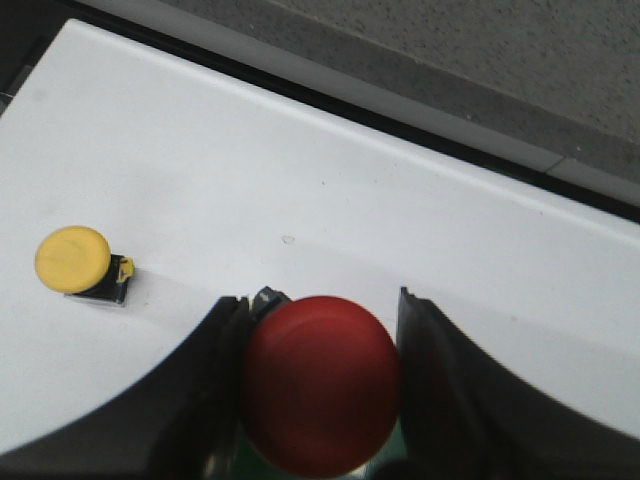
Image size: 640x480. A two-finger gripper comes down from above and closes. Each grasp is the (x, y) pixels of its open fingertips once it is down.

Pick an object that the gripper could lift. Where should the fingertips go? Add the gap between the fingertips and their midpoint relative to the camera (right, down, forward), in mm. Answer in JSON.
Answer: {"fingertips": [[47, 310], [125, 233]], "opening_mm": 60, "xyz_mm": [-140, 32, 297]}

